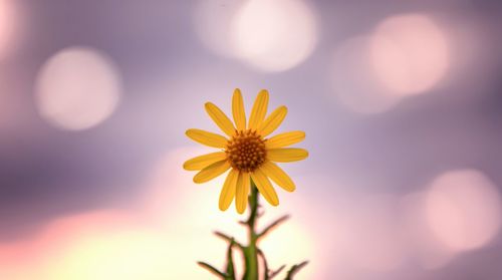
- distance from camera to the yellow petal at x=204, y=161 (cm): 13.4
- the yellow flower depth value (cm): 13.5
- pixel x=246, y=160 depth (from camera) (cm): 13.6
